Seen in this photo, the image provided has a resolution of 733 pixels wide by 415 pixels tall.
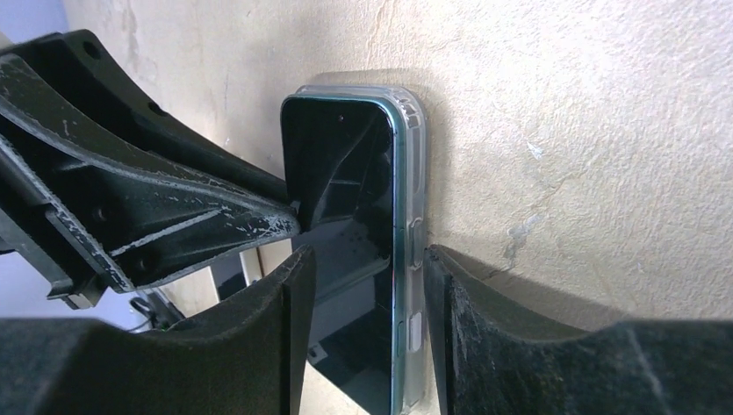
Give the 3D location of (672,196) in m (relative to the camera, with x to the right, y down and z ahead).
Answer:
(0.075, -0.003, 0.091)

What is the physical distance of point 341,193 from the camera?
0.156 metres

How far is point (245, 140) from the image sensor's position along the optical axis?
24.2cm

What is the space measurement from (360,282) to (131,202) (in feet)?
0.333

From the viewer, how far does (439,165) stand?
13.9 centimetres

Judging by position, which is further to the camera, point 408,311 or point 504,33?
point 408,311

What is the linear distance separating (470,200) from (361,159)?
42 millimetres

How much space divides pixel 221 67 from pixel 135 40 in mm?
172

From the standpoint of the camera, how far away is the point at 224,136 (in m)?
0.263

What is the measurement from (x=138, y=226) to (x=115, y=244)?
1.1 centimetres

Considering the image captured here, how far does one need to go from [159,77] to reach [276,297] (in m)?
0.311

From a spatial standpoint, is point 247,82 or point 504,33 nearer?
point 504,33

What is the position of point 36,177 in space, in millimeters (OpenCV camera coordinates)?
(-117, -11, 136)

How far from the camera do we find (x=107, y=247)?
0.158 metres

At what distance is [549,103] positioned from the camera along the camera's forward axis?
106 mm

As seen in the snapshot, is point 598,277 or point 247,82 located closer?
point 598,277

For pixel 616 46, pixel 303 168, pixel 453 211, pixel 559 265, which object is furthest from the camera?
pixel 303 168

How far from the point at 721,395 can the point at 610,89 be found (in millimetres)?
85

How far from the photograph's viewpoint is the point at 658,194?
3.64 inches

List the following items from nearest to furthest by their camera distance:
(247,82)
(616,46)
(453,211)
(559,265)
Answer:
(616,46)
(559,265)
(453,211)
(247,82)

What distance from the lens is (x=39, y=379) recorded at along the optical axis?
0.032 m

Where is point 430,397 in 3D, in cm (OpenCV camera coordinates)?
(3.0, 8.8, 17.4)

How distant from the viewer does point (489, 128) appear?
12.1 cm
